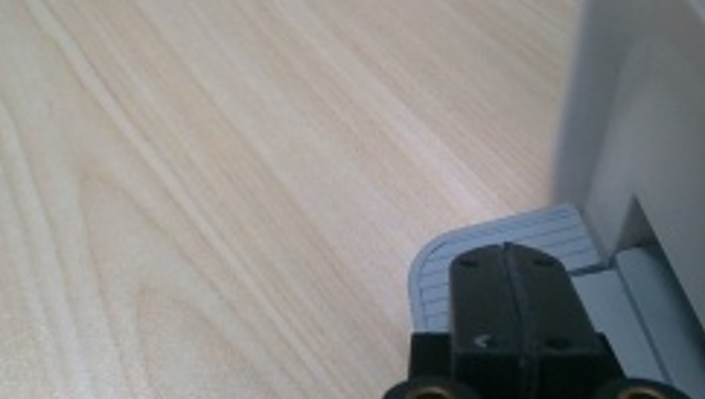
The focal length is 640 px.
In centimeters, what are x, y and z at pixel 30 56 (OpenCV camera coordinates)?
(-8.9, -4.0, 19.5)

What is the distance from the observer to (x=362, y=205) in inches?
5.88

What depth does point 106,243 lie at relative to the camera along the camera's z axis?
147 mm

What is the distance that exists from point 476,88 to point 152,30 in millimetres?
98

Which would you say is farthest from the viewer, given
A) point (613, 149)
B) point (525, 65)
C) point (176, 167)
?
point (525, 65)

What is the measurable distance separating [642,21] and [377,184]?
8.2 centimetres

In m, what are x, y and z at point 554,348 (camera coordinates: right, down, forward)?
(0.023, 0.017, 0.069)

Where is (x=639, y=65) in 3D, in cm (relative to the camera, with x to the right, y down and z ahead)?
(4.0, -1.9, 8.6)

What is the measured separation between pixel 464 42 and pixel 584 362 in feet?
0.461

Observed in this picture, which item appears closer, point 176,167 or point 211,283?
point 211,283

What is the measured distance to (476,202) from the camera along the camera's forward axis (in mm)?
148

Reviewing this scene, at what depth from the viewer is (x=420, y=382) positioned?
2.68 inches

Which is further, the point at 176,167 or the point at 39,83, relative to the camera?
the point at 39,83

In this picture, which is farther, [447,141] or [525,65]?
[525,65]

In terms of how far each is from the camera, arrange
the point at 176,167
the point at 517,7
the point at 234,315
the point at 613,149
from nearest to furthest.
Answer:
the point at 613,149, the point at 234,315, the point at 176,167, the point at 517,7

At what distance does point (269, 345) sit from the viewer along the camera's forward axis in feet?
0.413

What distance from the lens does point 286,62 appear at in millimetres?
188

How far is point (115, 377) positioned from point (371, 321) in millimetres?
49

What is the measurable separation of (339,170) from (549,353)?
0.096 m

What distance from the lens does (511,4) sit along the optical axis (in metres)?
0.204

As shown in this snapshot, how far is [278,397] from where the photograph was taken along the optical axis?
11.8 cm

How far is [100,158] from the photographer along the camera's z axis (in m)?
0.165

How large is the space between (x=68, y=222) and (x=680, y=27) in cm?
13.2
